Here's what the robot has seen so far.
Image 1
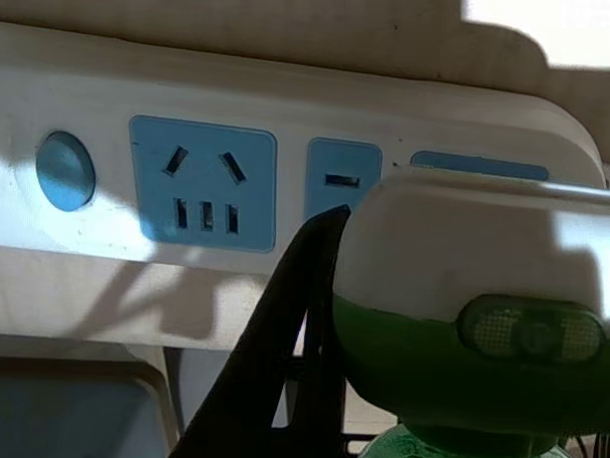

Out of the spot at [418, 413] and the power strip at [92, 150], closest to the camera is the spot at [418, 413].
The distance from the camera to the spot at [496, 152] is 0.158 m.
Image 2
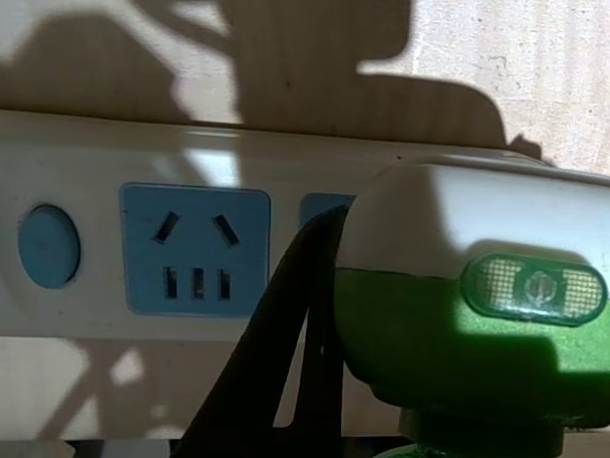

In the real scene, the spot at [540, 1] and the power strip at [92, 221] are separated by 0.131 m, point to point.
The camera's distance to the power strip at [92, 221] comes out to 0.174 m.
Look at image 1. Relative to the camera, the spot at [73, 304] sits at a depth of 0.237 m.
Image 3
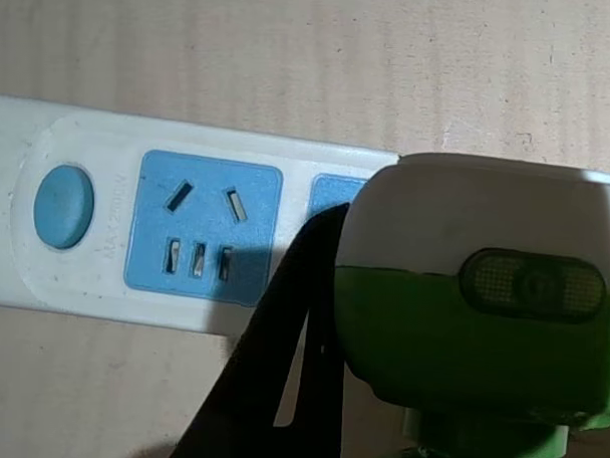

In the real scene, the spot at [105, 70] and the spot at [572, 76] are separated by 0.134 m, point to point.
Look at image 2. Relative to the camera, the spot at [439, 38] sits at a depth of 0.178 m.
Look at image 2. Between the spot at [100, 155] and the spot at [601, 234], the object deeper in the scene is the spot at [100, 155].
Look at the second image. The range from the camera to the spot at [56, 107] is 0.189 m.
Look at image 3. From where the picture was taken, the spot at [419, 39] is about 0.188 m away.
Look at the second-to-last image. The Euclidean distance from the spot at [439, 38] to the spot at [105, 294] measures 0.112 m.
